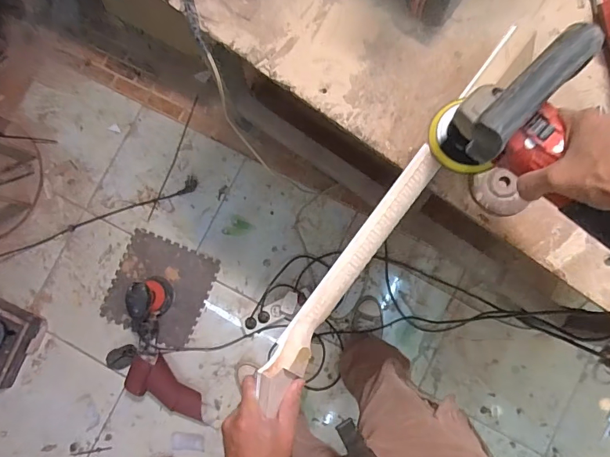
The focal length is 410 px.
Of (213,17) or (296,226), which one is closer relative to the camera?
(213,17)

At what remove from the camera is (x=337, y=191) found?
4.247 feet

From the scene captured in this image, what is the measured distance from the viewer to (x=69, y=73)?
133.4cm

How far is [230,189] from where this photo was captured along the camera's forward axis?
4.273 feet

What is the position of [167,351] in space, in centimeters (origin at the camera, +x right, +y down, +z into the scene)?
(-43.0, 38.2, 126.2)

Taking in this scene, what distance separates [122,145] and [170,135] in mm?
165

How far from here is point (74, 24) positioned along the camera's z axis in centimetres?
141.5

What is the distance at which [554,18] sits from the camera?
0.59 m

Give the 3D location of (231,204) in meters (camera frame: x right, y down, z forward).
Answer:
(-0.237, -0.077, 1.300)

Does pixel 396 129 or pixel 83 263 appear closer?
pixel 396 129

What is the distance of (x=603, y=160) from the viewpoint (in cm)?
35.2

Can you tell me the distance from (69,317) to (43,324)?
3.72 inches

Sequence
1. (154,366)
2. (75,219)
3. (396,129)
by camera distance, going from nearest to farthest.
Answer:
1. (396,129)
2. (154,366)
3. (75,219)

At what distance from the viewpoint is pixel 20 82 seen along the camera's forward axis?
4.321 feet

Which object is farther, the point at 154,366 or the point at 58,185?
the point at 58,185

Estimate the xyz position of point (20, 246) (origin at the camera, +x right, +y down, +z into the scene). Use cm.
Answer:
(-94.4, 5.8, 132.8)

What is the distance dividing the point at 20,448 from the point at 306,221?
115.4cm

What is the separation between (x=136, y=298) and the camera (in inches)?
45.01

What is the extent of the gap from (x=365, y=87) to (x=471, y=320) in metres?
0.90

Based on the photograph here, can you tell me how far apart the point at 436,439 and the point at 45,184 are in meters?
1.35

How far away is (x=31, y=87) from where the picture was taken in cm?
132.7

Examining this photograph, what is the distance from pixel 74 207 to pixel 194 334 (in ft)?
1.87

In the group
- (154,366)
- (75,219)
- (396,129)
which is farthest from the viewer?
(75,219)
